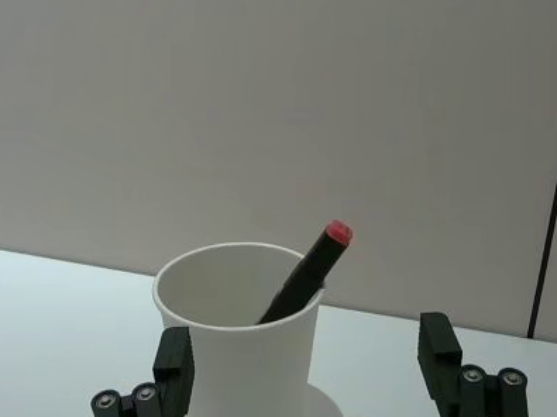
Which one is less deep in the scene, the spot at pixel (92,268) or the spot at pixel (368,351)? That would be the spot at pixel (368,351).
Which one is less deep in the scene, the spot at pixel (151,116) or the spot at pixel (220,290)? That would be the spot at pixel (220,290).
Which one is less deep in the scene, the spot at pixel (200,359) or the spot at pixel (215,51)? That would be the spot at pixel (200,359).
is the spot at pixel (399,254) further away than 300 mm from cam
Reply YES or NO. YES
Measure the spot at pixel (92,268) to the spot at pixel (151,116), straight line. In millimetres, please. Somewhere around 162 mm.
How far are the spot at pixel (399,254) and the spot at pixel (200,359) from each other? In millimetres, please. Roughly 213 mm in a straight line.
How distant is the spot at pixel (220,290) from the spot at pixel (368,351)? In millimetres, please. It's about 139 mm.
